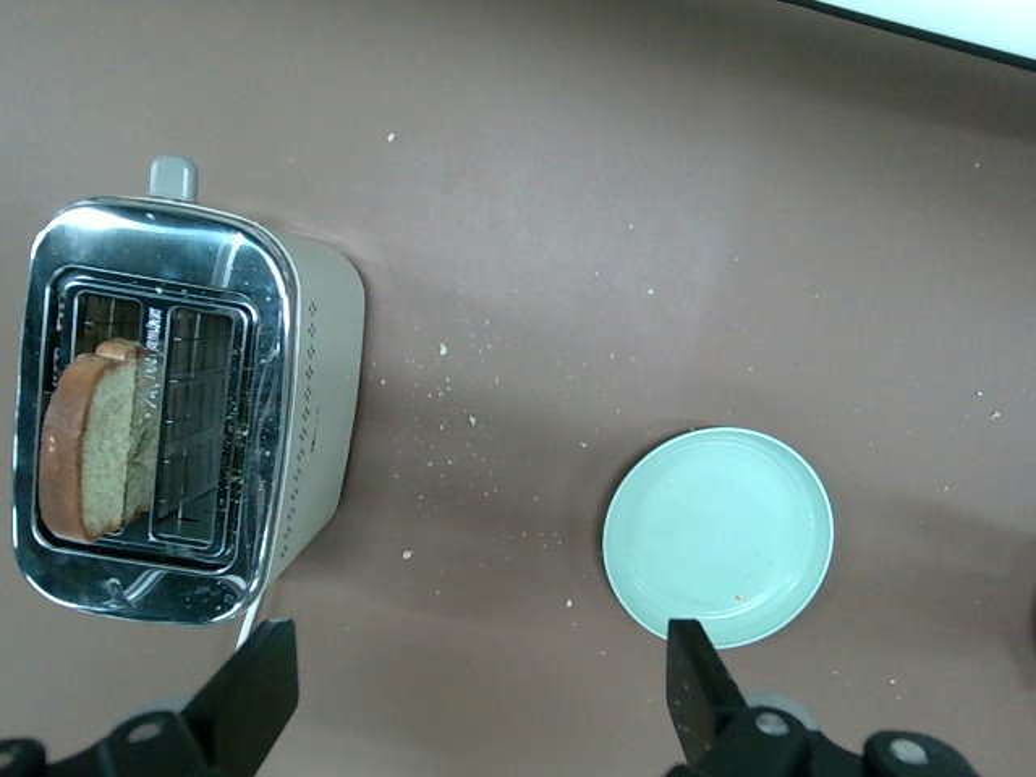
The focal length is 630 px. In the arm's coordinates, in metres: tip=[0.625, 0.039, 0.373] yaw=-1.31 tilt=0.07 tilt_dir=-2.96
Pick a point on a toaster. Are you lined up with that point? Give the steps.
Toaster: at (178, 429)
Where the gripper would land: (513, 397)
Gap right in the image: about -0.197 m
Gap up in the image: about 0.011 m (as if seen from straight overhead; perspective puts the point's pixel below the landing spot)
Image right, in the arm's axes = (cos(yaw), sin(yaw)) = (cos(-1.31), sin(-1.31)) = (0.258, -0.966)
Image up, in the arm's axes = (-sin(yaw), cos(yaw)) = (0.966, 0.258)
Move = gap right * image right + gap up * image up = -0.197 * (0.258, -0.966) + 0.011 * (0.966, 0.258) = (-0.040, 0.193) m
New position = tip + move = (0.625, 0.039) + (-0.040, 0.193) = (0.585, 0.232) m
Length of the move = sqrt((-0.040)^2 + 0.193^2) = 0.197 m
Lined up (within 0.02 m)? 0.197 >= 0.02, so no
